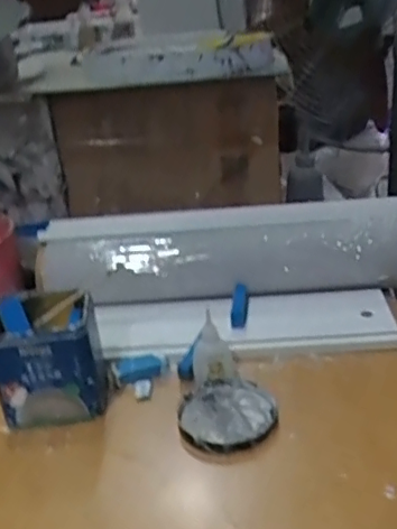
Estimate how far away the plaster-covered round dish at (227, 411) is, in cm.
65.4
